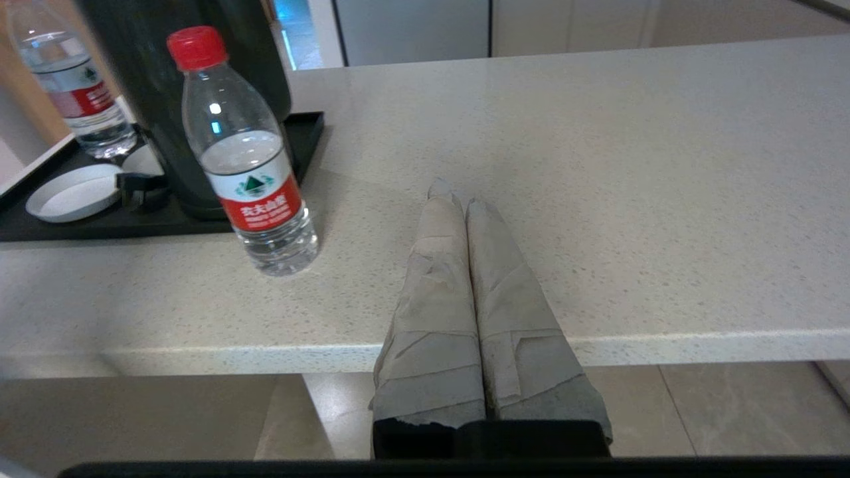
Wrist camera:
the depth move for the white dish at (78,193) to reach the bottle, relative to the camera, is closer
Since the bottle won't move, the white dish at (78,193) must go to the right in the image to meet it.
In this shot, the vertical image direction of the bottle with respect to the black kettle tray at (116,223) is up.
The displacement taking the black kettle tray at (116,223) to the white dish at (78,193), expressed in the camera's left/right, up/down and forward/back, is 81 mm to the left, 37 mm up and 46 mm forward.
